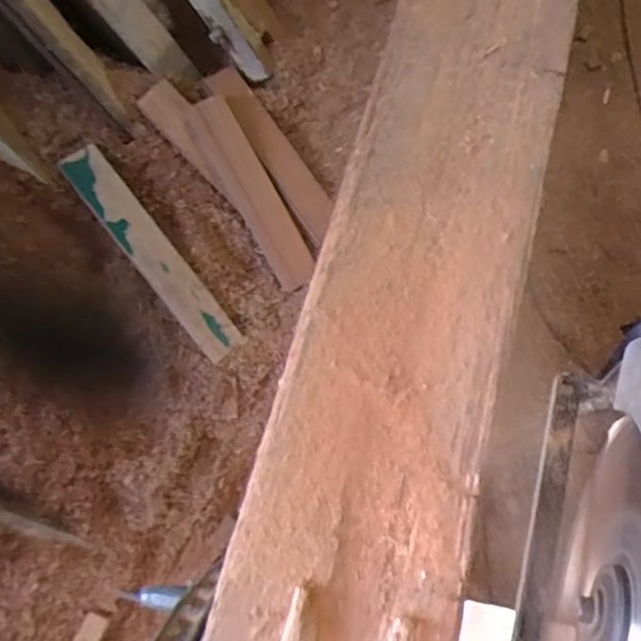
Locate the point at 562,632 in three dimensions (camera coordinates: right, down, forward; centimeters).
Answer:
(11.2, 14.4, 29.8)

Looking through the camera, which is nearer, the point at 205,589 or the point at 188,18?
the point at 205,589

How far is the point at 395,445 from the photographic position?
22.40 inches

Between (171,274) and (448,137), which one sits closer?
(448,137)

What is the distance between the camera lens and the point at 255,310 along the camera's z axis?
1.21m

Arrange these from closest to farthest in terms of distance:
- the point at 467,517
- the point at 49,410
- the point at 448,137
the point at 467,517
the point at 448,137
the point at 49,410

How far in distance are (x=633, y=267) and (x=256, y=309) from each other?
770 mm

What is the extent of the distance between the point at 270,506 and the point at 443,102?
455 mm

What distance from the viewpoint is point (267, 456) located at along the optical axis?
573mm

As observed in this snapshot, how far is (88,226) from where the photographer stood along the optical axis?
3.914ft

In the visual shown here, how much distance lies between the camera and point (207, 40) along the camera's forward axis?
115.6cm

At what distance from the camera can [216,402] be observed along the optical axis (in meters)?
1.16

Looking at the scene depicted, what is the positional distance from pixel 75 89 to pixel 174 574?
0.84 metres

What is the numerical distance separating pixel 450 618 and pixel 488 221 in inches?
14.21

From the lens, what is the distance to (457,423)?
565 millimetres

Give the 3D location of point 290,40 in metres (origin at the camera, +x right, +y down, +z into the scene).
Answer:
(-0.058, -0.546, 1.259)

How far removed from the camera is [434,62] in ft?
2.37

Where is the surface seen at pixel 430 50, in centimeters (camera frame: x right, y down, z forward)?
(12.3, -30.3, 72.6)

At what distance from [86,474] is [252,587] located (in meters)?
0.63

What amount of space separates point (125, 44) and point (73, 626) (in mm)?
993

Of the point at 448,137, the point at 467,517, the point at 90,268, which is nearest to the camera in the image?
the point at 467,517

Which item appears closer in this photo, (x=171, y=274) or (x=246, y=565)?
(x=246, y=565)

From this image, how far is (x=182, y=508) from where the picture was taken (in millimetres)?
1133
